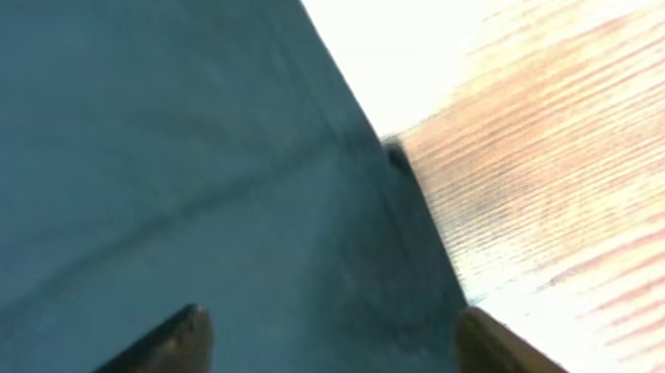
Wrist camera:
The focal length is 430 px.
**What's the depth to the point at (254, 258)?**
About 22.8 centimeters

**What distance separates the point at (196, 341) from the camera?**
About 8.7 centimeters

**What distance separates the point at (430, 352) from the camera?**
About 22.6 centimeters

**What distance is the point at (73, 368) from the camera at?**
About 25.6 centimeters

